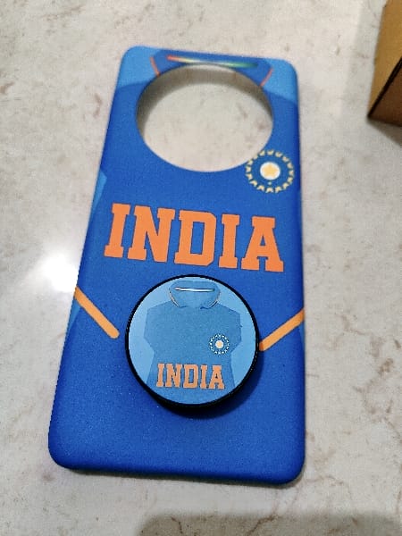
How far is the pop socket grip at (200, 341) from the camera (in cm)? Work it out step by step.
Edge pixels: (126, 341), (257, 341)
Actual span ≈ 4.1 cm
Span in pixels = 257 − 126 = 131 px
Focal length ≈ 370 px
Depth = focal length × actual span / span in pixels = 370 × 4.1 / 131 = 11.6 cm
